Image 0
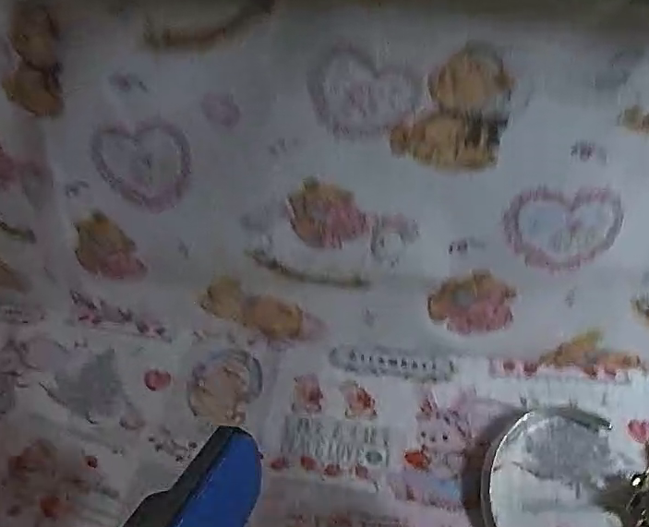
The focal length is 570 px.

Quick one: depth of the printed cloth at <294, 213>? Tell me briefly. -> I'd estimate 0.172 m.
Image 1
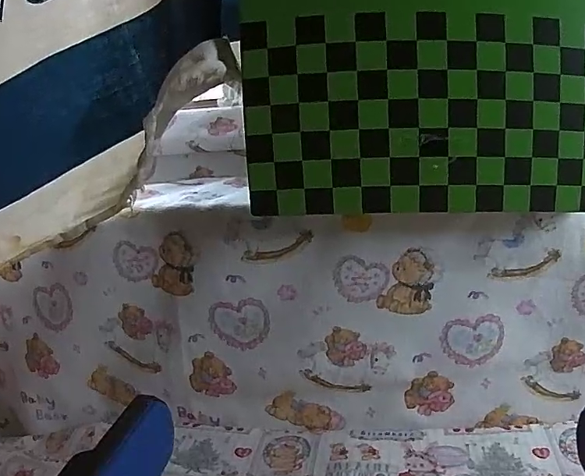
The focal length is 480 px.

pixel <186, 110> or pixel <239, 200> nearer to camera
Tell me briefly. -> Pixel <239, 200> is the nearer one.
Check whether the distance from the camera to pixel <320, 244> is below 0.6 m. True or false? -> True
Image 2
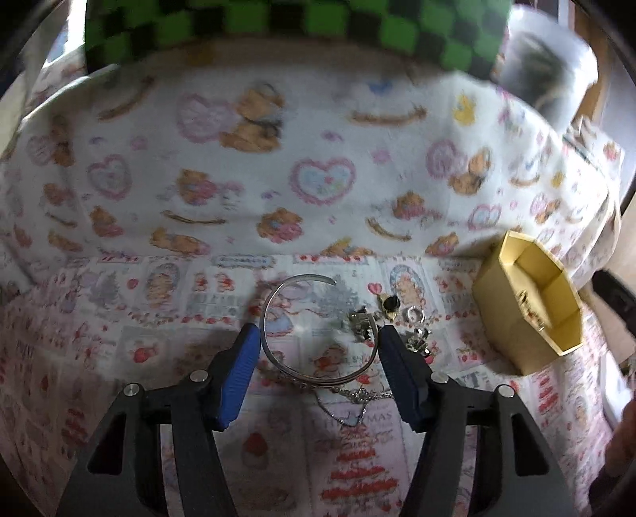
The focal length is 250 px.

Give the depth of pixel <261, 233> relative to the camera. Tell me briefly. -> Maybe 0.156 m.
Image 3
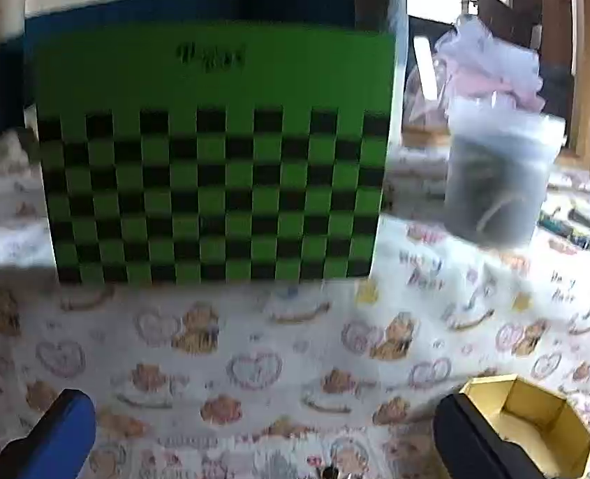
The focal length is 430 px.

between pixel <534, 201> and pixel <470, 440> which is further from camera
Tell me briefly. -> Probably pixel <534, 201>.
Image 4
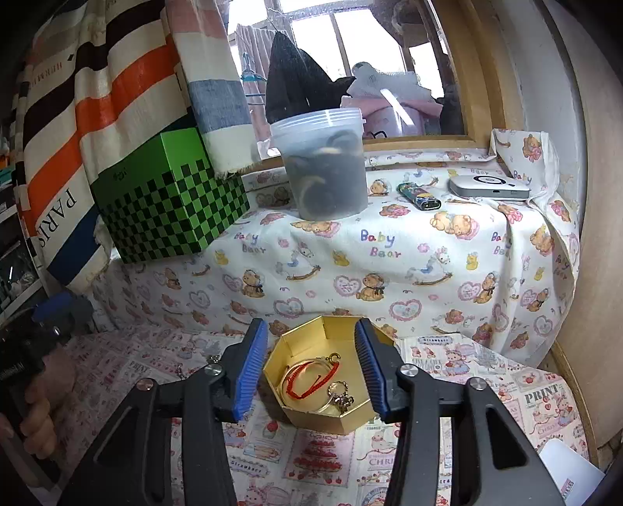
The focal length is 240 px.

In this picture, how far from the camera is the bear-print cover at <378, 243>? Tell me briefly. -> I'd say 0.206 m.
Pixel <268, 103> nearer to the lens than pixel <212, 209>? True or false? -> False
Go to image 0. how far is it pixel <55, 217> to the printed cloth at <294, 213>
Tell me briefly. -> About 0.094 m apart.
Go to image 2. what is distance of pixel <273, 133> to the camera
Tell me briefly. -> The camera is 0.103 m from pixel <273, 133>.
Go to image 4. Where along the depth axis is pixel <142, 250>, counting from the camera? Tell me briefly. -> Maybe 0.252 m.
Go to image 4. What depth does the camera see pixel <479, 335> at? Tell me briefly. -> It's about 0.238 m away.
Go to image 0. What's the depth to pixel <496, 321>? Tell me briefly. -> 0.189 m or so.
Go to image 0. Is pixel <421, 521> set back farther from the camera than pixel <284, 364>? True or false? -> False
